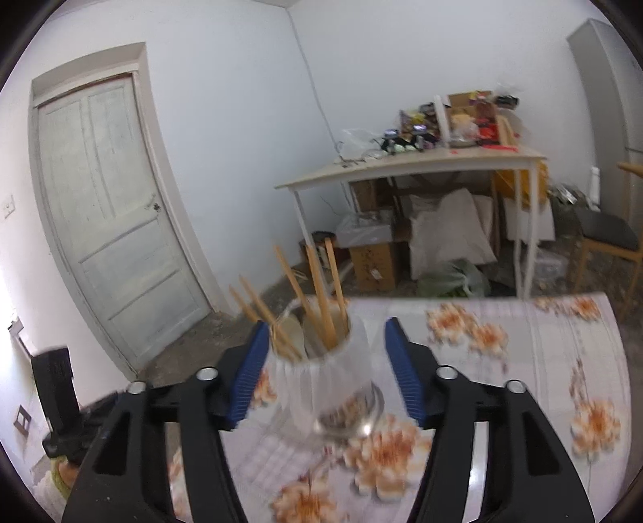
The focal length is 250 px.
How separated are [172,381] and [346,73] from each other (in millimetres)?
2735

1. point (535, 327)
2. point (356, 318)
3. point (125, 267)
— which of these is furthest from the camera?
point (125, 267)

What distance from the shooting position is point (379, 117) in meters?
1.889

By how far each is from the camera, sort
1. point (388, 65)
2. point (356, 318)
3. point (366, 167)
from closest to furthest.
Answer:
point (356, 318) < point (366, 167) < point (388, 65)

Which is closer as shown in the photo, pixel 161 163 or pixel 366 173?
pixel 366 173

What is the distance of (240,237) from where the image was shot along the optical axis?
160.4cm

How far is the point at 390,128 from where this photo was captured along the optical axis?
187.8 cm

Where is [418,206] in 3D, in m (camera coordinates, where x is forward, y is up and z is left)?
(1.359, 0.322, -0.570)

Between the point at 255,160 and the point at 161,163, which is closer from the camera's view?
the point at 161,163

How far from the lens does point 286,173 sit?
1891mm

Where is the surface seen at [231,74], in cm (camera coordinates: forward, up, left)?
(137.5, 139.0, 68.2)

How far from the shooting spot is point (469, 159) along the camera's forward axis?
0.656m

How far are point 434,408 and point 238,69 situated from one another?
214.1 centimetres

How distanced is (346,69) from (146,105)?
1.720 metres

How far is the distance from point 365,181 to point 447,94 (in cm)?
104.1

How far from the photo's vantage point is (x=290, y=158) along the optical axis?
1919mm

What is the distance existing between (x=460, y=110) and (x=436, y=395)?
5.780 feet

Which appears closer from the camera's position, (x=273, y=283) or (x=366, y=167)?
(x=366, y=167)

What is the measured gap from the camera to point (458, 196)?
1.220 metres

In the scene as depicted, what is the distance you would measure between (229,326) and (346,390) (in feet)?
4.673

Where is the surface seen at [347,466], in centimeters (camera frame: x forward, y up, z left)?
(23.3, -25.8, -3.1)

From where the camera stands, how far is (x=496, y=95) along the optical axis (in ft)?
3.506

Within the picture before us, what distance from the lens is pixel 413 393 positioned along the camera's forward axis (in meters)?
0.075
